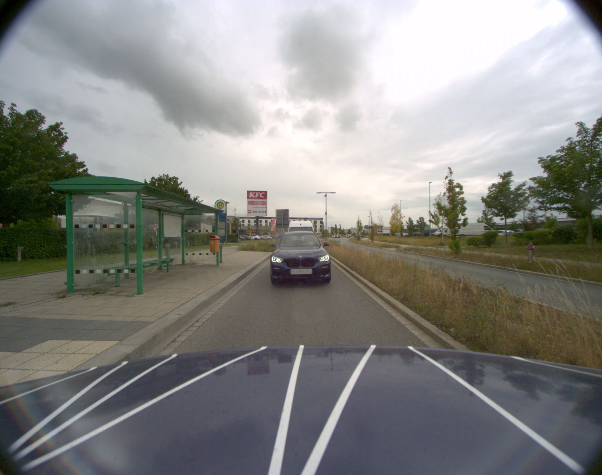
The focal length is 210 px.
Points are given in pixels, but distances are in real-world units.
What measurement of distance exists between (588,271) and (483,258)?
4670 mm

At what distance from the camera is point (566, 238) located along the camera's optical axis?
55.0 ft

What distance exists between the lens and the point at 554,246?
621 inches

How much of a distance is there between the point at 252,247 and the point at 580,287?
671 inches

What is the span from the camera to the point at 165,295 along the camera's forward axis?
5228 millimetres

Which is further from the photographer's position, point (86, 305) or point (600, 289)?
point (600, 289)

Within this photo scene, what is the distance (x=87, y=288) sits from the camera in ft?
16.3

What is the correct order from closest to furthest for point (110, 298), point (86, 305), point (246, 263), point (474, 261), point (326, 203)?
point (86, 305), point (110, 298), point (246, 263), point (474, 261), point (326, 203)

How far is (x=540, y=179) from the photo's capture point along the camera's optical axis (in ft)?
49.0

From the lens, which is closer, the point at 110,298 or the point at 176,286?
the point at 110,298

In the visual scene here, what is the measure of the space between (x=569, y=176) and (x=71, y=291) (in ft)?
84.4

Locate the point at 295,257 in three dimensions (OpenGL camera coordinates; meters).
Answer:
(-0.19, -0.49, -5.96)

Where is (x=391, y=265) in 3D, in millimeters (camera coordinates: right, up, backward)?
(3247, -931, -7672)

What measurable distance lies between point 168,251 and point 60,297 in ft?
12.1

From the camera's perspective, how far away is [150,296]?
5.03 metres

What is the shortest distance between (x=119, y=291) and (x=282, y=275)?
4.13 meters

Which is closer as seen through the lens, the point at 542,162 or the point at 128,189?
the point at 128,189

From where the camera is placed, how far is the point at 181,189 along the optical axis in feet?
59.0

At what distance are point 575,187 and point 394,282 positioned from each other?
15617 millimetres

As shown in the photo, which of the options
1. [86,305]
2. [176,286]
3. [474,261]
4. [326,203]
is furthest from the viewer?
[326,203]

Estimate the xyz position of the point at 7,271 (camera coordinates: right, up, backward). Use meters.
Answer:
(-9.79, -1.06, -7.01)

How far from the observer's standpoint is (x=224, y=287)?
242 inches

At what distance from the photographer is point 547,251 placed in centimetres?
1442
